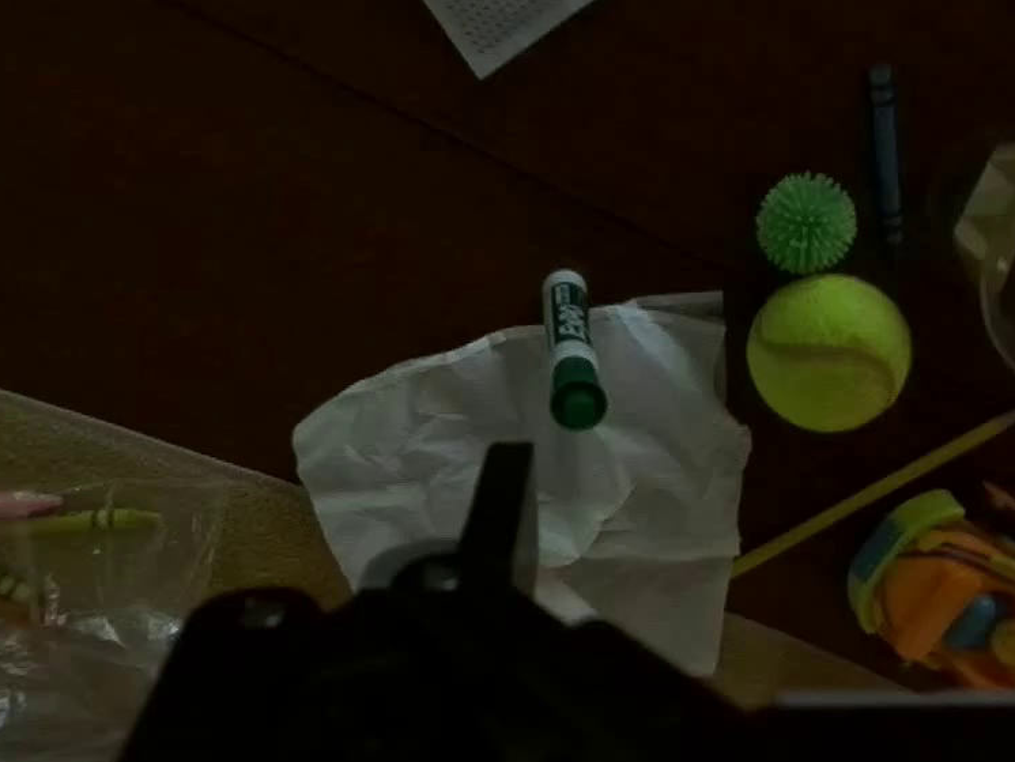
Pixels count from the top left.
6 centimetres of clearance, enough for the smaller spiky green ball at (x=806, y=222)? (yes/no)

Yes

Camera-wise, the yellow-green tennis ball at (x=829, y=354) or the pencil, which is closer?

yellow-green tennis ball

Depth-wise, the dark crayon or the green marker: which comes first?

green marker

